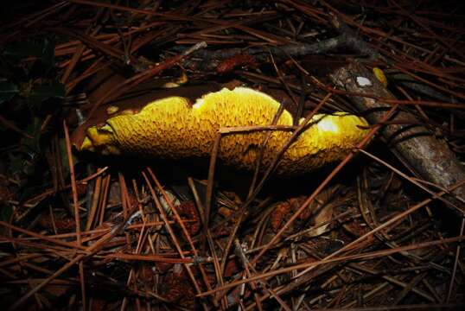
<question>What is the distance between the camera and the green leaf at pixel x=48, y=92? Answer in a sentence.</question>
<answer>The z-distance from the camera to the green leaf at pixel x=48, y=92 is 15.7 centimetres.</answer>
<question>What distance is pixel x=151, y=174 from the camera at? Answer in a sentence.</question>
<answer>Pixel x=151, y=174 sits 18.5 centimetres from the camera.</answer>
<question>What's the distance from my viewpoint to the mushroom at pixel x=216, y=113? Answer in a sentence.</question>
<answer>The mushroom at pixel x=216, y=113 appears at a camera distance of 14.1 centimetres.</answer>
